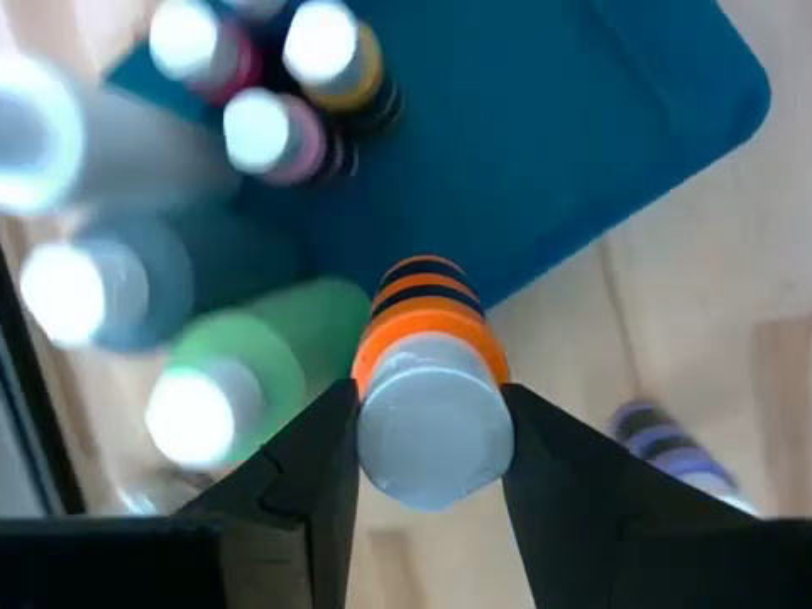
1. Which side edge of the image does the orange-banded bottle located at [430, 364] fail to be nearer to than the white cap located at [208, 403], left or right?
Left
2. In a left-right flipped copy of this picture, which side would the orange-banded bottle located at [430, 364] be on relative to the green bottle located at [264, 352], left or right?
Left
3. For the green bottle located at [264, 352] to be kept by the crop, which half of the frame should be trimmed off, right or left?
Right
